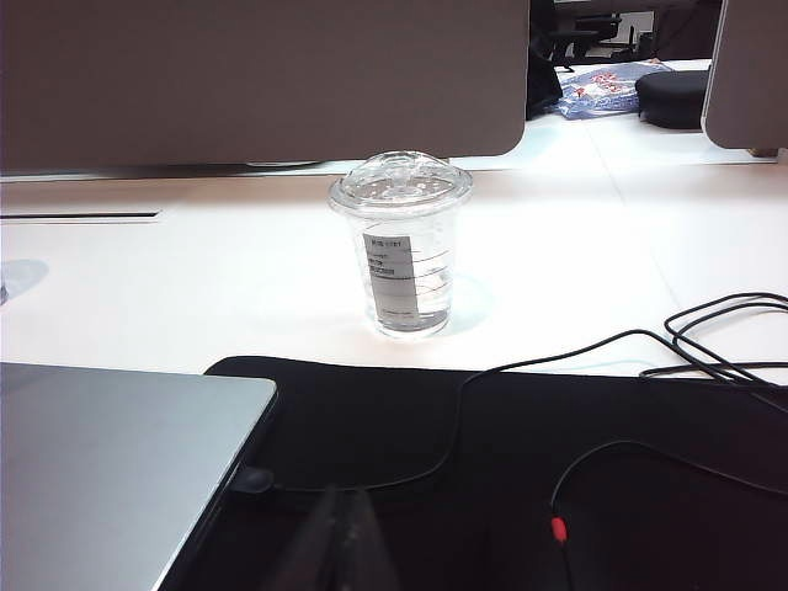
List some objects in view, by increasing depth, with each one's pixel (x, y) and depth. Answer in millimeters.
1. black desk mat: [635, 521]; 251 mm
2. silver laptop: [107, 477]; 274 mm
3. black cable: [581, 459]; 283 mm
4. clear plastic cup: [400, 208]; 335 mm
5. gray partition panel: [745, 105]; 616 mm
6. gray partition panel: [88, 83]; 690 mm
7. clear plastic bag: [606, 90]; 918 mm

